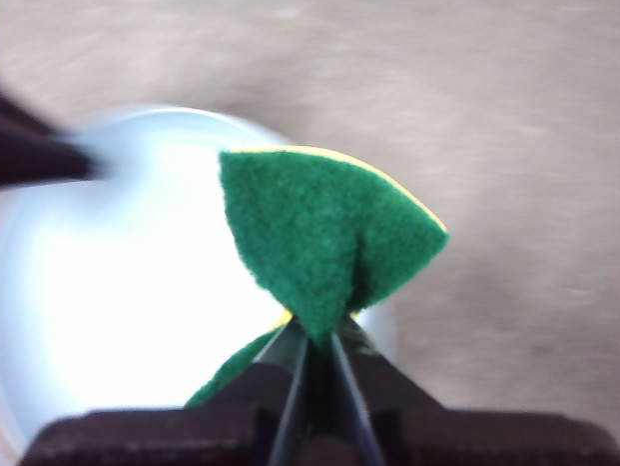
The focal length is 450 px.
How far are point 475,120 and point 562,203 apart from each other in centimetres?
9.0

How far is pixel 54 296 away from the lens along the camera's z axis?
27.7cm

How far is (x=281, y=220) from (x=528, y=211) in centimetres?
24.7

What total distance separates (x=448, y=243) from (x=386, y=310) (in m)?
0.064

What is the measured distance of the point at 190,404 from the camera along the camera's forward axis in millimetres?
122

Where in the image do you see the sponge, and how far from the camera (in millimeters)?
[321,231], 118 millimeters

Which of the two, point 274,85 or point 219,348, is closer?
point 219,348

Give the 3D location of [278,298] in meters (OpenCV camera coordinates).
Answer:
(-0.008, 0.017, 0.120)

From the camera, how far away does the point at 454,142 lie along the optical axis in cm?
34.2

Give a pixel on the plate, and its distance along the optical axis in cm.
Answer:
[121, 286], 27.4 cm

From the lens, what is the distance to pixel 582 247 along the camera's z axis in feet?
0.959

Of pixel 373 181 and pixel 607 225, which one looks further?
pixel 607 225

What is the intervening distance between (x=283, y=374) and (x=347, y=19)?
1.287 ft

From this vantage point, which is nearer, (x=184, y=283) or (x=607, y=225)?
(x=184, y=283)

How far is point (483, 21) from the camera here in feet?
1.269

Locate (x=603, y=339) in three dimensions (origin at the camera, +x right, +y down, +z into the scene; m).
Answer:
(0.175, 0.064, 0.266)

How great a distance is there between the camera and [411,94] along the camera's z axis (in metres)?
0.366

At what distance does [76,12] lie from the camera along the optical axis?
1.555 ft

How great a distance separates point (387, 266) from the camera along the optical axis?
124mm
